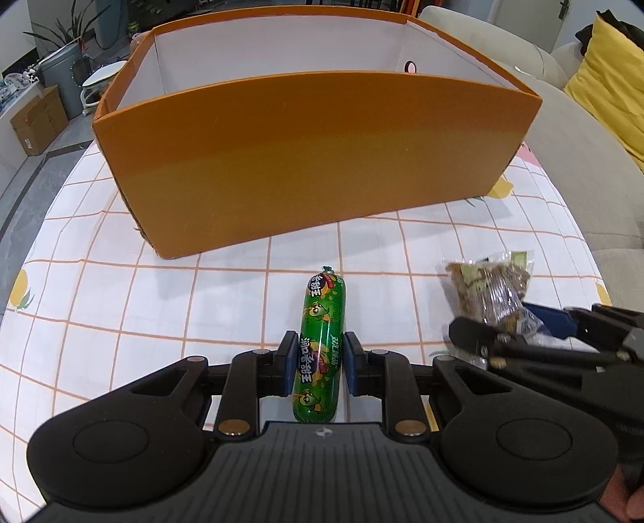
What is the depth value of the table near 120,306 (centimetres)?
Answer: approx. 16.3cm
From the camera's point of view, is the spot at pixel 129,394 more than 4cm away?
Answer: yep
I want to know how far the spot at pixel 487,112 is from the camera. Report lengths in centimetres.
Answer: approx. 15.6cm
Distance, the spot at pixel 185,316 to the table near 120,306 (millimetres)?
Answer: approx. 49mm
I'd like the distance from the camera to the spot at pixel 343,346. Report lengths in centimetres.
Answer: approx. 13.8cm
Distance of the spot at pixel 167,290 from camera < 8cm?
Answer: nope
